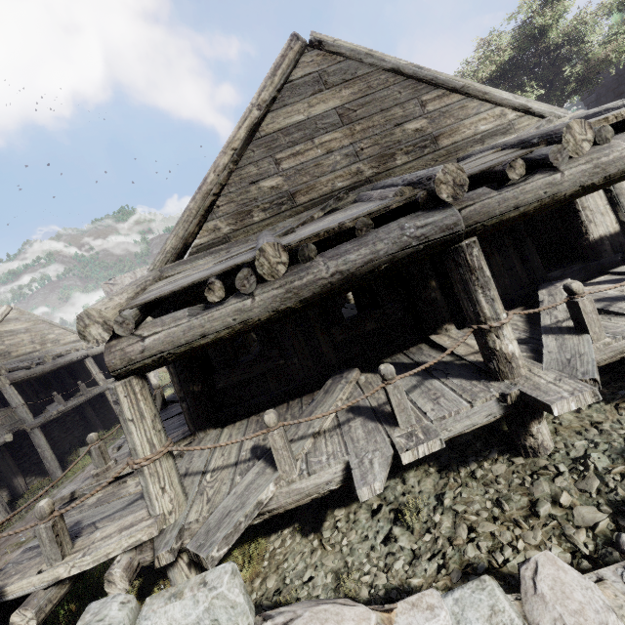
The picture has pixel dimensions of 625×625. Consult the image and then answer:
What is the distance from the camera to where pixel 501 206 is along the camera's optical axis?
3854 millimetres

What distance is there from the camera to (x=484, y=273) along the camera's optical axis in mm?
3715

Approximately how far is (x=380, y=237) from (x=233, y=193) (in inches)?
140

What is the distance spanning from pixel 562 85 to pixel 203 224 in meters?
18.9

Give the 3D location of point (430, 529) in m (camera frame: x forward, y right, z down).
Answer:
(3.76, 1.42, 2.62)

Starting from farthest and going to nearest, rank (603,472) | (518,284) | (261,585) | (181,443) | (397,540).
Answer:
(518,284)
(181,443)
(261,585)
(397,540)
(603,472)

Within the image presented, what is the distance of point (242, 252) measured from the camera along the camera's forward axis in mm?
4703

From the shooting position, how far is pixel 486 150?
5.19 m

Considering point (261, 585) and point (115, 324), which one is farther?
point (261, 585)

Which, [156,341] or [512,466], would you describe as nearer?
[156,341]

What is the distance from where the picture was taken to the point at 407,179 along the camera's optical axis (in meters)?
4.34

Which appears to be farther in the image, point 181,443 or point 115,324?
point 181,443

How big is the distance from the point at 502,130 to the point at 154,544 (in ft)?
28.4

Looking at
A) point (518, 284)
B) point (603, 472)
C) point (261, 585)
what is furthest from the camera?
point (518, 284)

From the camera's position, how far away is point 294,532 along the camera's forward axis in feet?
16.2

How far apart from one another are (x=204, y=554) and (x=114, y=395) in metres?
2.02

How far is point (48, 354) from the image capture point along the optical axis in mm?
17406

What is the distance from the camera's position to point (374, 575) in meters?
3.60

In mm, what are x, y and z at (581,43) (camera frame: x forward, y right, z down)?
(13906, 11972, -11972)

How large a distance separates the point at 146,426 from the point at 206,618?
7.60 ft

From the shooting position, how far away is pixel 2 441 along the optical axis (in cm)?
1193

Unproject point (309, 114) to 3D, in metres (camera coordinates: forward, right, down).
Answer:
(5.91, -0.06, -3.74)

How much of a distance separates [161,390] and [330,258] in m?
7.53
